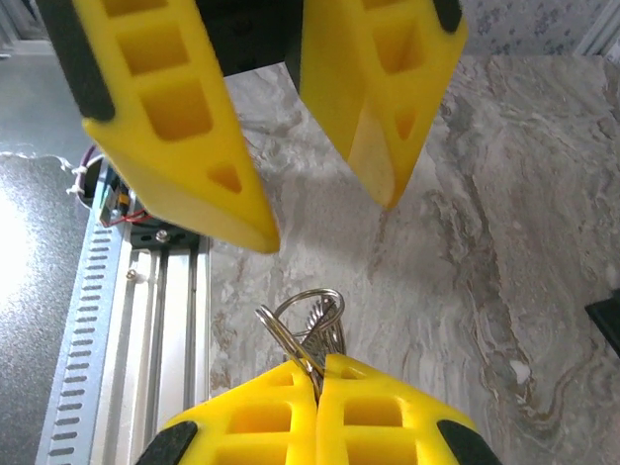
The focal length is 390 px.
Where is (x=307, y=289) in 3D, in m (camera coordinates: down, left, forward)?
(0.058, 0.003, 0.396)

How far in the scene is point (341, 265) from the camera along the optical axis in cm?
41.5

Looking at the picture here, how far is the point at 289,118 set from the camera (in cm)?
53.9

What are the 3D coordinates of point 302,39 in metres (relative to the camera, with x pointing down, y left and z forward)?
(-0.055, 0.002, 0.109)

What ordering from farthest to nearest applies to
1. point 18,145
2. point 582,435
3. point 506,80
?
point 506,80, point 18,145, point 582,435

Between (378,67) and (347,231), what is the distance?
1.202ft

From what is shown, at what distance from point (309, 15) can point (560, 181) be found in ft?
1.757

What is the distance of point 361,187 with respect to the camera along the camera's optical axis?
47.9 centimetres

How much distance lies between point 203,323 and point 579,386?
363mm

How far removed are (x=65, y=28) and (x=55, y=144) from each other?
1.635 feet

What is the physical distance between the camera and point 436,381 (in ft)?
1.163

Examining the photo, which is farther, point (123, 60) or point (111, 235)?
point (111, 235)

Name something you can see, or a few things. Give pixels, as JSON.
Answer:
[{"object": "keyring", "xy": [309, 313]}]

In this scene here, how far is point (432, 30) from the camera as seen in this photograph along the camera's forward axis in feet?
0.259

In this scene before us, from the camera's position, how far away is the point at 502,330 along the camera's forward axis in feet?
1.273

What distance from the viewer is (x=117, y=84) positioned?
6.6 cm

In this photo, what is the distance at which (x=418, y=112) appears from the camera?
0.078 metres

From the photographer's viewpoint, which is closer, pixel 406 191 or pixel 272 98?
pixel 406 191
